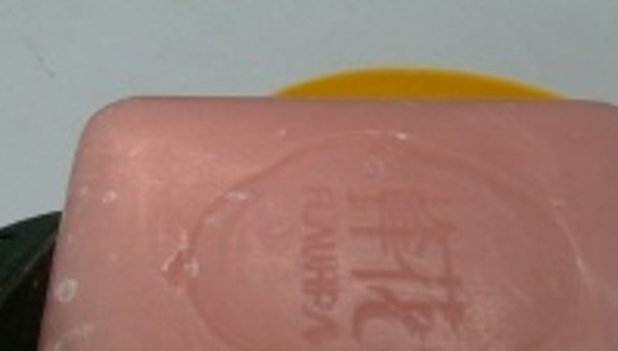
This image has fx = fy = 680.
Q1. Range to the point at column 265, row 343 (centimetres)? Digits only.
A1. 6.9

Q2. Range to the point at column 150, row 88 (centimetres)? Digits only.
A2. 29.2

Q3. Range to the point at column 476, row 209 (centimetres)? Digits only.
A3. 7.7

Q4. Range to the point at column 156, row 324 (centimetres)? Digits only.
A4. 7.0

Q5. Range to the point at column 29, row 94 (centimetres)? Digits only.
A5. 30.6

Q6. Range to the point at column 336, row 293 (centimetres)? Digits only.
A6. 7.1

